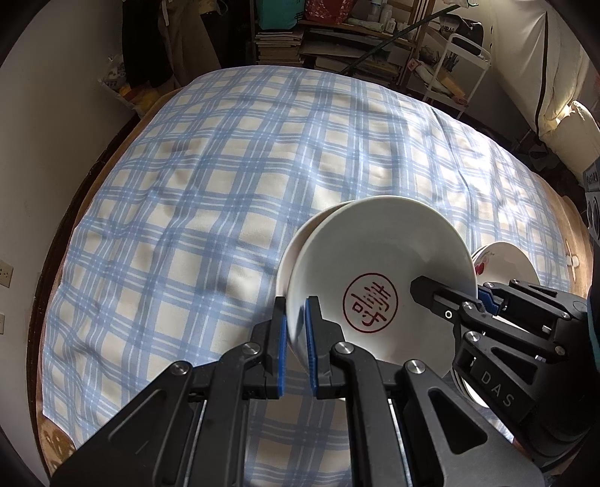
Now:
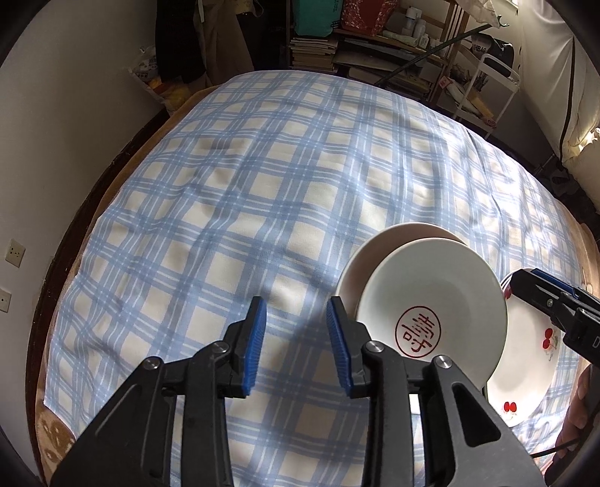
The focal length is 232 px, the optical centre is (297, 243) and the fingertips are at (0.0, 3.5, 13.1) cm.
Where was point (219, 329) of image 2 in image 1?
[184, 321]
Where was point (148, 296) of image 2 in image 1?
[121, 296]
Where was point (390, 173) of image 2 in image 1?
[344, 157]
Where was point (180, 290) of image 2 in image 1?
[148, 287]
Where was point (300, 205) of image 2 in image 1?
[252, 196]
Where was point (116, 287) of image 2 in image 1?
[94, 292]
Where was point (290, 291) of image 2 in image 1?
[244, 280]
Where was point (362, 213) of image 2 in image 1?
[315, 198]
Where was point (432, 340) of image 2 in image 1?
[388, 313]
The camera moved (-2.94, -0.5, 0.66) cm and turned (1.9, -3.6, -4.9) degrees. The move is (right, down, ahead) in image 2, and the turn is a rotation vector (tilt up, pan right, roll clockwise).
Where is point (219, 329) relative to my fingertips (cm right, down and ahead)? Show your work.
Match in image 1: (184, 321)
Lens distortion: too large to triangulate
Depth ≈ 17.4 cm
Right of the camera ≈ -6.3 cm
Down from the camera ≈ 7.0 cm
Offset = (right, down, depth) - fingertips = (-6.3, 7.0, 17.4) - (0.0, 3.5, 13.1) = (-6.3, 3.5, 4.3) cm
Would the fingertips close on that exact spot? no
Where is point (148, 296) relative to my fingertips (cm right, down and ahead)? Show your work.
Match in image 1: (121, 296)
Lens distortion: too large to triangulate
Depth ≈ 18.3 cm
Right of the camera ≈ -14.1 cm
Down from the camera ≈ 5.0 cm
Offset = (right, down, depth) - fingertips = (-14.1, 5.0, 18.3) - (0.0, 3.5, 13.1) = (-14.1, 1.5, 5.2) cm
Would the fingertips close on that exact spot? no
